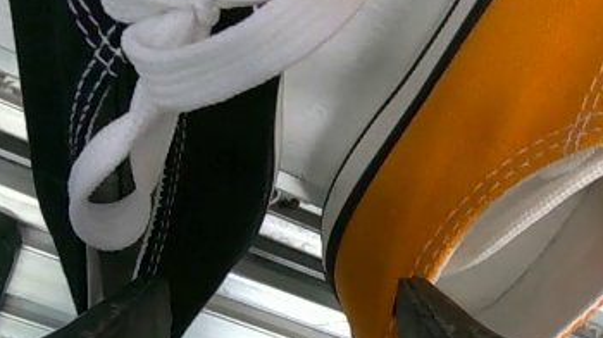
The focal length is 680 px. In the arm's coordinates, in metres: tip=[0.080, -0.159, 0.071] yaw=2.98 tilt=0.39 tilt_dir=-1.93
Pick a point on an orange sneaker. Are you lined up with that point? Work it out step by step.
Orange sneaker: pixel (578, 88)
Where the gripper would land: (269, 167)
Offset right in the picture ≈ 0.064 m
Offset up in the picture ≈ 0.042 m
Picture right, in the arm's axes = (cos(yaw), sin(yaw)) = (cos(2.98), sin(2.98)) = (-0.987, 0.161)
Picture up, in the arm's axes = (-sin(yaw), cos(yaw)) = (-0.161, -0.987)
Move = offset right × picture right + offset up × picture up = 0.064 × (-0.987, 0.161) + 0.042 × (-0.161, -0.987) = (-0.070, -0.031) m
Goal = tip + move = (0.080, -0.159) + (-0.070, -0.031) = (0.010, -0.190) m
Length of the move = √((-0.070)² + (-0.031)²) = 0.077 m
Lined up (within 0.02 m)? 0.077 ≥ 0.02, so no
